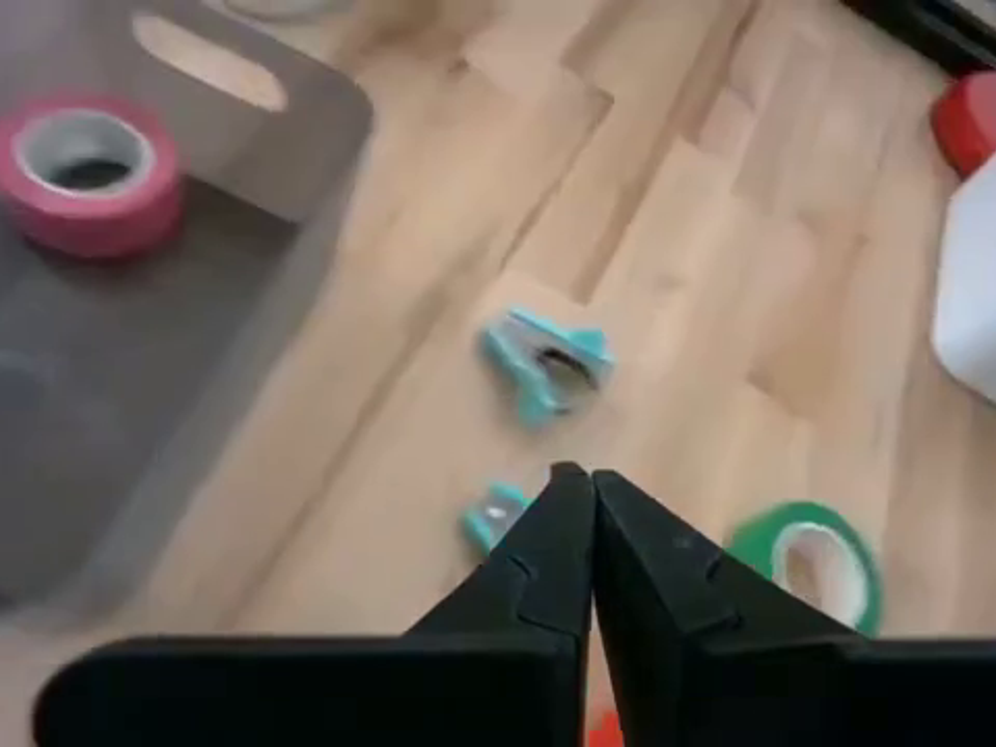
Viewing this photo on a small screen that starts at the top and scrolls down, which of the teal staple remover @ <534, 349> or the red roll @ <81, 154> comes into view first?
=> The red roll.
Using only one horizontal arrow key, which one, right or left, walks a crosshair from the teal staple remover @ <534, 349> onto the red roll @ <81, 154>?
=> Left.
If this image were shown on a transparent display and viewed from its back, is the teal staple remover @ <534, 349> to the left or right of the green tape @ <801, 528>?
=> Right.
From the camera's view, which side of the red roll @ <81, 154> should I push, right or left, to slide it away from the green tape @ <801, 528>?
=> Right.
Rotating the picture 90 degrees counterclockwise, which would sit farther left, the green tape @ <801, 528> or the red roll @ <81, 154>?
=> The red roll.
